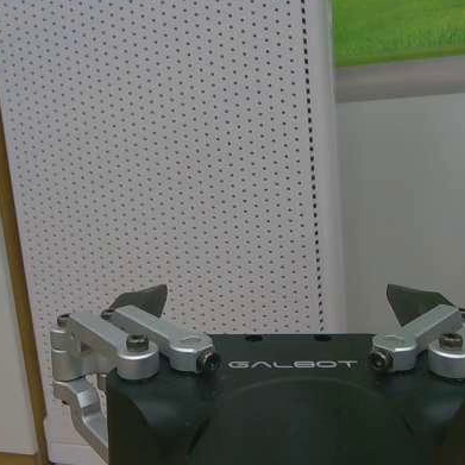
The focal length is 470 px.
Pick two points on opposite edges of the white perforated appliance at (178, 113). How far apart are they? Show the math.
Physical span ≈ 53.9 cm
Edge pixels: (8, 141), (331, 89)
Apparent span = √((331 - 8)² + (141 - 89)²) = 327 px
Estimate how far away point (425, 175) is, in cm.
112.0
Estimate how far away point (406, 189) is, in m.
1.14
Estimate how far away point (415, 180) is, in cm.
112.7
